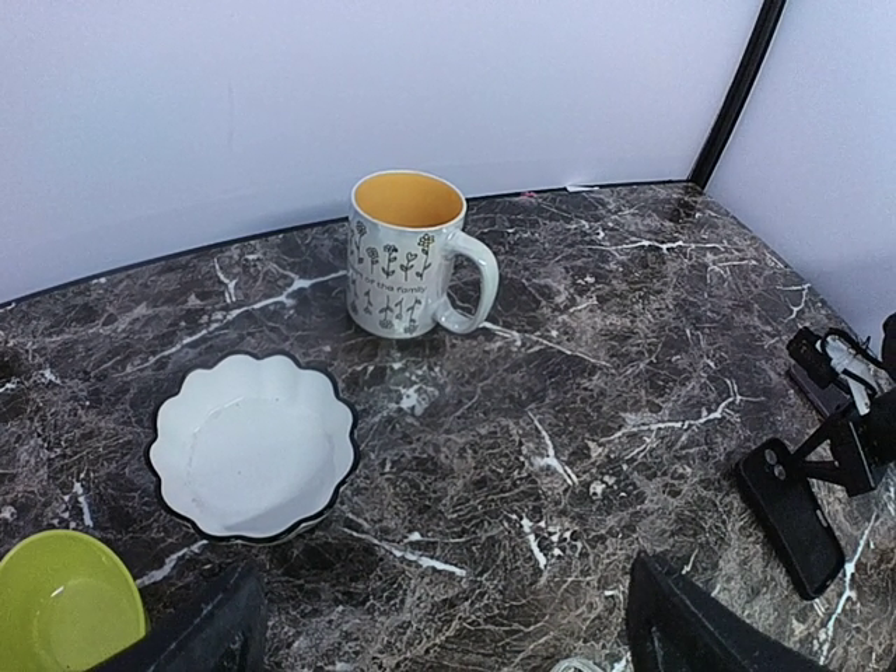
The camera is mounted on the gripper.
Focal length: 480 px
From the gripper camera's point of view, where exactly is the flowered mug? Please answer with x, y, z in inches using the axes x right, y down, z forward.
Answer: -1.5, -1.6, 14.1
